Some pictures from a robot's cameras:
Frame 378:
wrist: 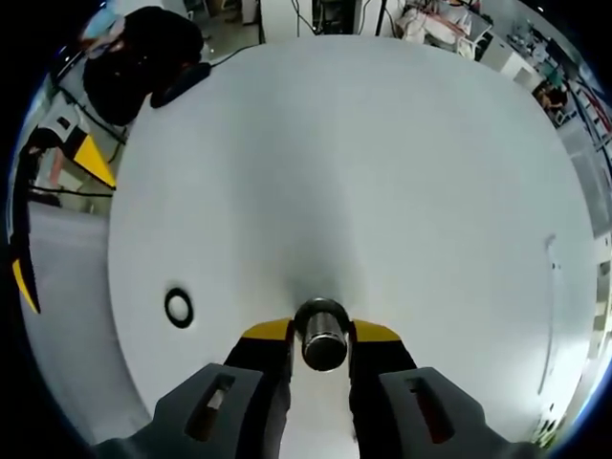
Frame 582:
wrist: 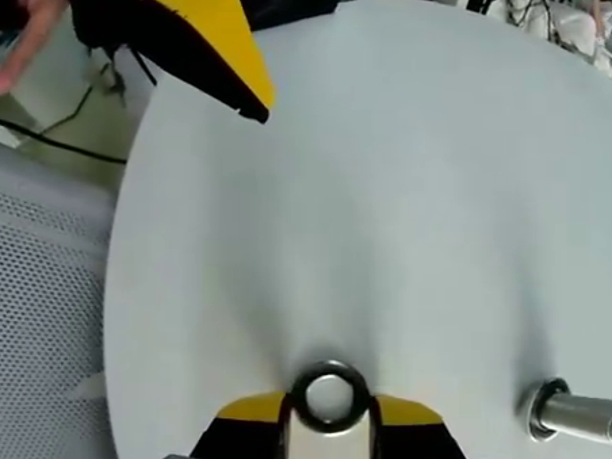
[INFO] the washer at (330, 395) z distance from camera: 113 millimeters
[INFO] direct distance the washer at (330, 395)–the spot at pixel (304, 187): 105 millimeters
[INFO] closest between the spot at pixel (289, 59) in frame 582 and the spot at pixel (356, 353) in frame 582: The spot at pixel (356, 353) in frame 582
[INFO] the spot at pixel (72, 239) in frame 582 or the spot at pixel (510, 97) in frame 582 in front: The spot at pixel (72, 239) in frame 582
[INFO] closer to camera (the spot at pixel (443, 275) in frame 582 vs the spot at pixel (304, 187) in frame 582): The spot at pixel (443, 275) in frame 582
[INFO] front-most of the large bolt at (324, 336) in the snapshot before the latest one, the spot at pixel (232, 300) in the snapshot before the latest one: The large bolt at (324, 336) in the snapshot before the latest one
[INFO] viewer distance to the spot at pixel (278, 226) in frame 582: 145 millimeters
